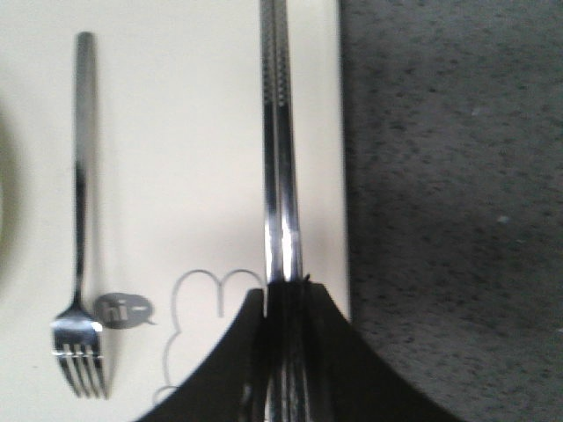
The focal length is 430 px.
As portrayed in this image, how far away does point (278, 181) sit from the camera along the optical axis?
0.378 ft

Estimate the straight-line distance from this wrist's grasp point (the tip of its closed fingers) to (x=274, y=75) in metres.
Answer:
0.066

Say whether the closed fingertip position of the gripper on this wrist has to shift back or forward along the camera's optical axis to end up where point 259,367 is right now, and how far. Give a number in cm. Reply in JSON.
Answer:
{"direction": "back", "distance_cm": 4.0}

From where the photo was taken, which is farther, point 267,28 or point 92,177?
point 92,177

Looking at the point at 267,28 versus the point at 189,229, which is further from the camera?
the point at 189,229

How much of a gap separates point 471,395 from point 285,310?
147 mm

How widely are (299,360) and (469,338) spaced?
140mm

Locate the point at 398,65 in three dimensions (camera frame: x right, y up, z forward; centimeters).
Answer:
(5.8, 6.6, 21.3)

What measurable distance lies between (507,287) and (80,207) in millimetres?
212

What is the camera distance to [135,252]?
0.220 m

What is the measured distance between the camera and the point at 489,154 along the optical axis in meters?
0.207

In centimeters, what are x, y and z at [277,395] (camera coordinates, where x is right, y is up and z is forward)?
(0.0, -3.5, 8.0)

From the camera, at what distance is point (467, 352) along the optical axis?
202 millimetres

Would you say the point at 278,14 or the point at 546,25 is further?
the point at 546,25

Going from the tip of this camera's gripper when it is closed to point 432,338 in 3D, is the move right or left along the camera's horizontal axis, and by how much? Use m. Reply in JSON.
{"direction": "right", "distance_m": 0.069}

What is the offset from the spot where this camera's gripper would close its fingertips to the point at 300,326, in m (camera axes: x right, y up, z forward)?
(0.002, 0.004, -0.018)

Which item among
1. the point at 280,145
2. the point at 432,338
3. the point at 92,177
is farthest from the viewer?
the point at 92,177

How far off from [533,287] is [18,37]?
0.938ft

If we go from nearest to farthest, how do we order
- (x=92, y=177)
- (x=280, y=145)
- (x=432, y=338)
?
1. (x=280, y=145)
2. (x=432, y=338)
3. (x=92, y=177)

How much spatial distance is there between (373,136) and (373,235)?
48mm

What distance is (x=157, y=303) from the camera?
0.218m

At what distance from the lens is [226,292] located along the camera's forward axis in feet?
0.705

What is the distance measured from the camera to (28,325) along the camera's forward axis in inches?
8.85

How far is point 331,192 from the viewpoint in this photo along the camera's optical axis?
0.204 metres

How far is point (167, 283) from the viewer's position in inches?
8.59

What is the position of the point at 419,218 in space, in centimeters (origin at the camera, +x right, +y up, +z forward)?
(6.7, -0.8, 20.8)

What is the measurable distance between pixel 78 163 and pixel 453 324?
0.201m
